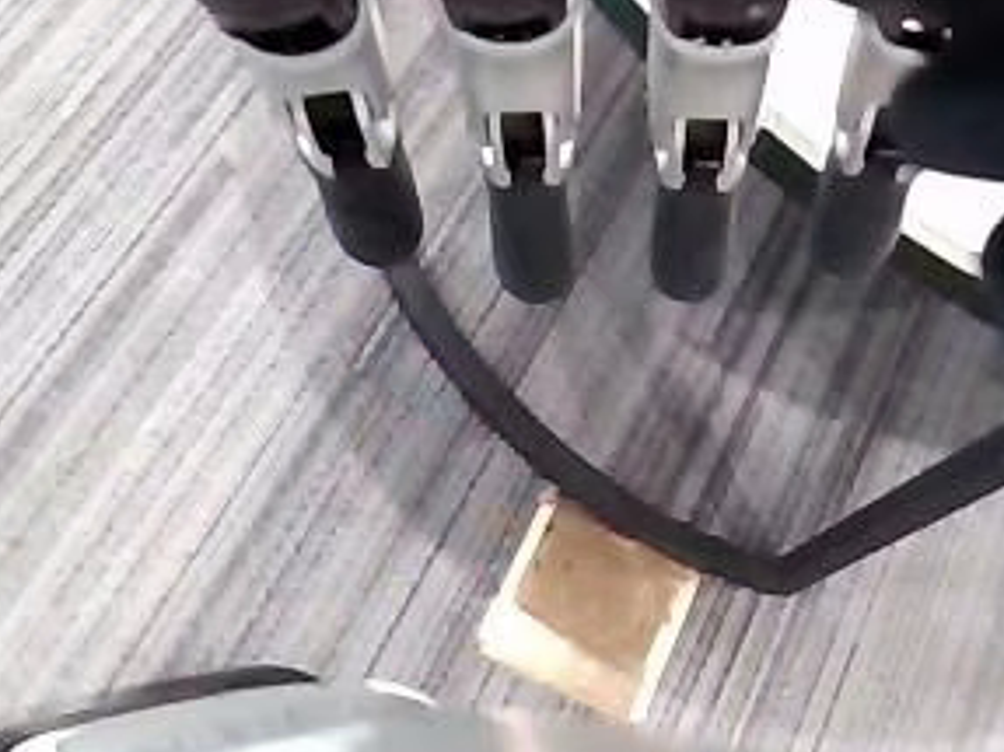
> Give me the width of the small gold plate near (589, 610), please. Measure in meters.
0.105 m
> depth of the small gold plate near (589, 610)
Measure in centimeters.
61.7 cm
